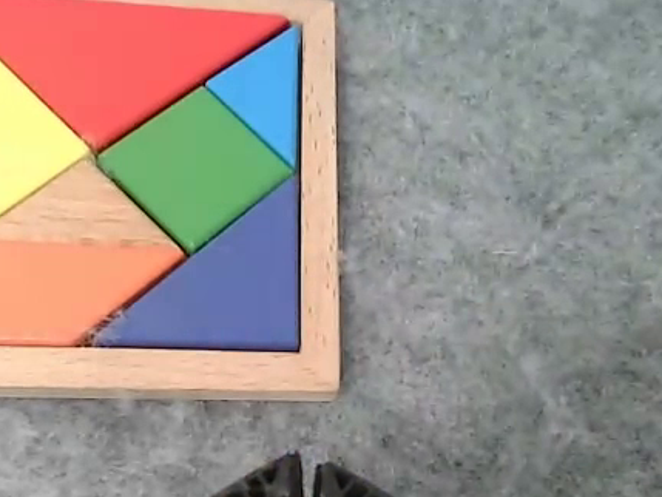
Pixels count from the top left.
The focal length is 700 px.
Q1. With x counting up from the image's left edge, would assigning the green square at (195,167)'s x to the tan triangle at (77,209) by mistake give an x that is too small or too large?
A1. too large

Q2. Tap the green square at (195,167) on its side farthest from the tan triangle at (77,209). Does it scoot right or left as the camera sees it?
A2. left

